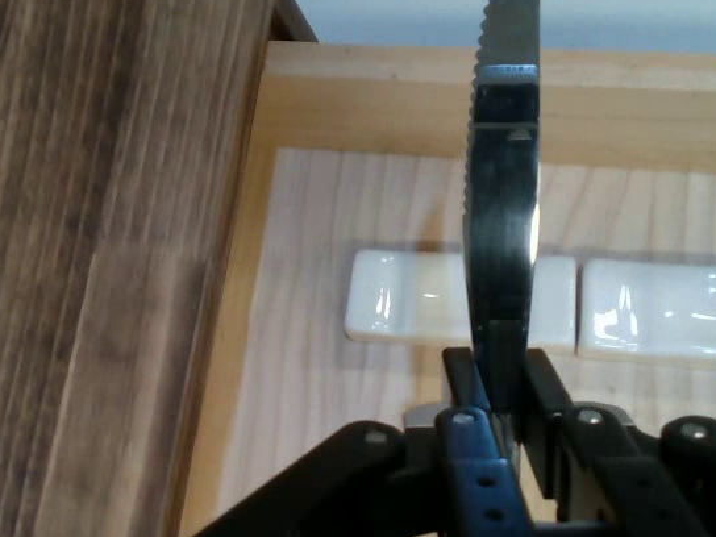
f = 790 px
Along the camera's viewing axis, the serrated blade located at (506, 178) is 0.162 meters out.
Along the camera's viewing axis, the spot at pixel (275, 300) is 0.435 meters out.
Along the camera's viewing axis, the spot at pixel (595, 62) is 0.326 meters out.
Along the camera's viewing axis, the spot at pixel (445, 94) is 0.346 meters out.
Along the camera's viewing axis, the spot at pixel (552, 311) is 0.378 meters out.
